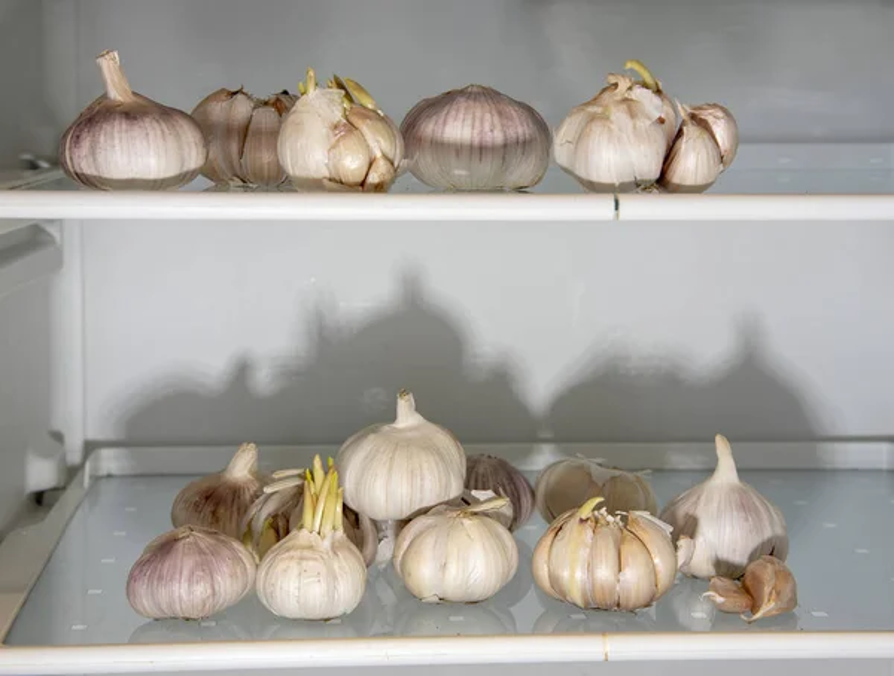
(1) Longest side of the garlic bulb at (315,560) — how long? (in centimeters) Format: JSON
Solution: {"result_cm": 6.2}
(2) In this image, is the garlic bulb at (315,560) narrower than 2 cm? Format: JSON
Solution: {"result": false}
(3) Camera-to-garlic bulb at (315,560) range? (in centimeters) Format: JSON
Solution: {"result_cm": 76.4}
